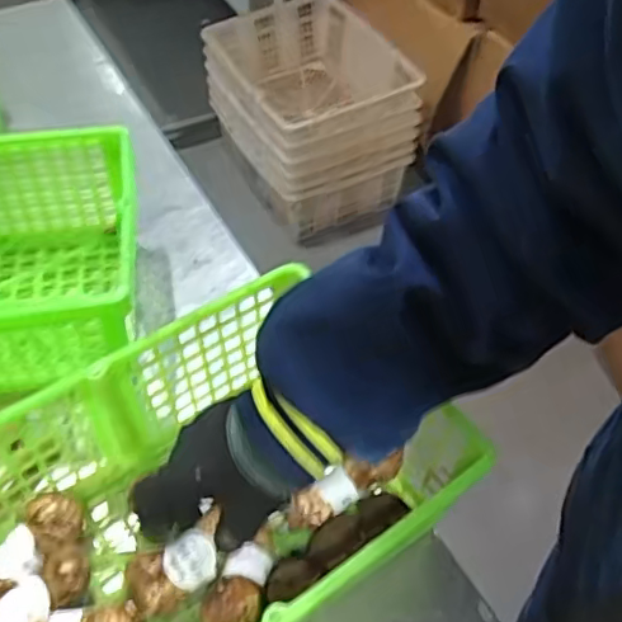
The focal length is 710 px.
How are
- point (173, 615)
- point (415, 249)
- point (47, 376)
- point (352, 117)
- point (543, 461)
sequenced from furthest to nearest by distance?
point (352, 117)
point (543, 461)
point (47, 376)
point (173, 615)
point (415, 249)

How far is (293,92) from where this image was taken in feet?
6.00

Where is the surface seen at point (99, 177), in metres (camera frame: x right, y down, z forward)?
(-0.194, -0.121, 0.659)

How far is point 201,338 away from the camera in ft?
1.72

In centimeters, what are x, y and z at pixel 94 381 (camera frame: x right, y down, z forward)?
(-14.8, 4.8, 48.0)

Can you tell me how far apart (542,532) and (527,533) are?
0.03 meters

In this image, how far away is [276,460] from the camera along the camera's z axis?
1.328 feet

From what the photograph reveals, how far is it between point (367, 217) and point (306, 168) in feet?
0.89

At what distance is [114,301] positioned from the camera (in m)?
0.50

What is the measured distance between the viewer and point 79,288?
64.2 centimetres

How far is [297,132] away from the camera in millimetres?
1498

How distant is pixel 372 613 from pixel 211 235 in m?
0.40

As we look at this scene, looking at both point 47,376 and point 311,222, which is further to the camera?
point 311,222

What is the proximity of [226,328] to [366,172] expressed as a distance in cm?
118.6

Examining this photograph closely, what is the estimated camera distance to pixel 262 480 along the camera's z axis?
406 millimetres

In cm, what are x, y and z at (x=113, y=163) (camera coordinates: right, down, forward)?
(-18.0, -13.4, 65.8)

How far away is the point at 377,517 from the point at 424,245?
196mm

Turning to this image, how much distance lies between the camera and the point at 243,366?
0.57 m

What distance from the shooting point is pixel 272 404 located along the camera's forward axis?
1.309 ft

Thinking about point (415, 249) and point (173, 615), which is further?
point (173, 615)

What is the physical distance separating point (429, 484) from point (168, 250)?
353mm

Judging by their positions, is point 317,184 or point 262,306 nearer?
point 262,306

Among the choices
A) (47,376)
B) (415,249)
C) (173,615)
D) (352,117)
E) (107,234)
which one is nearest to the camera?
(415,249)
